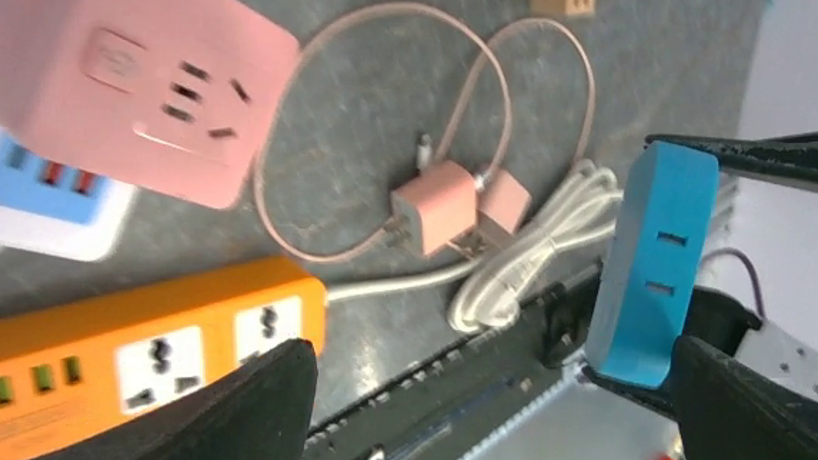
If you nudge a selection box from the pink cube-shaped adapter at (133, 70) to the blue plug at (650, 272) on this image using arrow keys, do you press left or right?
=> Right
Which way should the power strip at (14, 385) slide to get closer to the centre of the photo, right or left?
=> Right
If you faced the camera, which of your ears, left or right, would be nearer to the power strip?
=> Right
Before grasping, the arm should get the pink cube-shaped adapter into the image centre. Should the camera yaw left or right?
=> Left
If the robot turned its wrist camera as little as possible so that the blue plug just slipped out of view, would it turn left or right?
=> Left
With a gradient filter shading the upper part of the frame, which of the pink cube-shaped adapter or the power strip receives heavier shading?
=> The pink cube-shaped adapter
